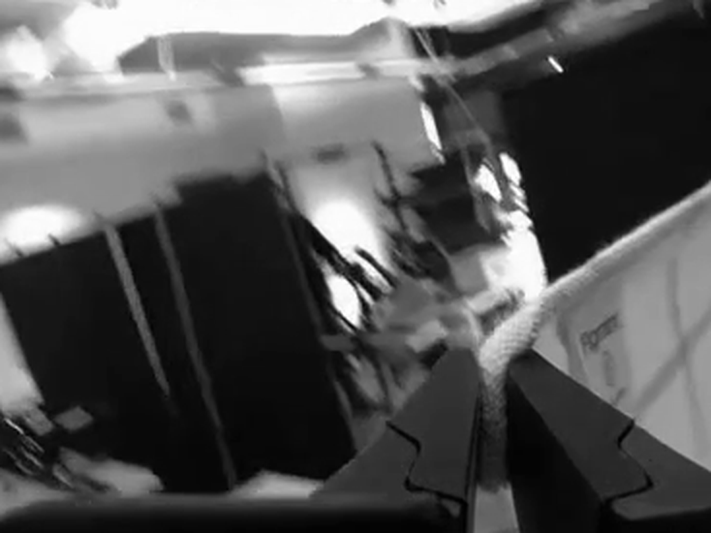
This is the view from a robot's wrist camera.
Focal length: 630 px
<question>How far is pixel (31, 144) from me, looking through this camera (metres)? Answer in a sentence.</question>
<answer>Pixel (31, 144) sits 3.93 m from the camera.</answer>
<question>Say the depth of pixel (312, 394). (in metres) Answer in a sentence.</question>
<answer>The distance from the camera to pixel (312, 394) is 2.88 m.</answer>
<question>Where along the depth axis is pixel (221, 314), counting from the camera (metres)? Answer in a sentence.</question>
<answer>Looking through the camera, pixel (221, 314) is about 3.11 m away.</answer>
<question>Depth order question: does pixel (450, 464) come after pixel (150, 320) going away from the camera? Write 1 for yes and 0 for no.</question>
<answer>0</answer>
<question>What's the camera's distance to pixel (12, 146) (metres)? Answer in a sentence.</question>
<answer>Pixel (12, 146) appears at a camera distance of 3.88 m.</answer>
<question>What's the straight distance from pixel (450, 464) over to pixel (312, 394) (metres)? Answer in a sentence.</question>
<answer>Between pixel (450, 464) and pixel (312, 394), the distance is 2.88 m.</answer>
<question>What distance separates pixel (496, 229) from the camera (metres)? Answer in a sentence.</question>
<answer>From the viewpoint of this photo, pixel (496, 229) is 4.16 m away.</answer>
